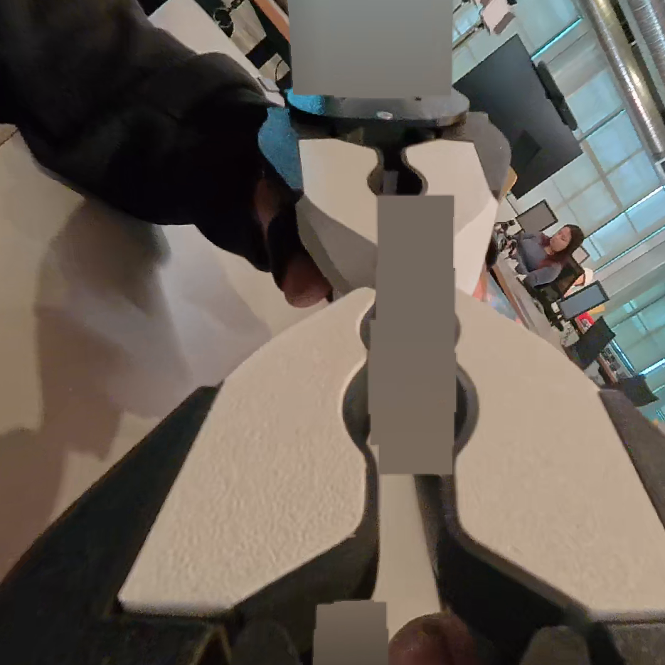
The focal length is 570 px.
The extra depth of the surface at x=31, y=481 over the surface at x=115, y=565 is thirteen centimetres.
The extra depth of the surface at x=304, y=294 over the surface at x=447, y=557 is fourteen centimetres.
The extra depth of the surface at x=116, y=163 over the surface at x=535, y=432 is twenty-one centimetres.
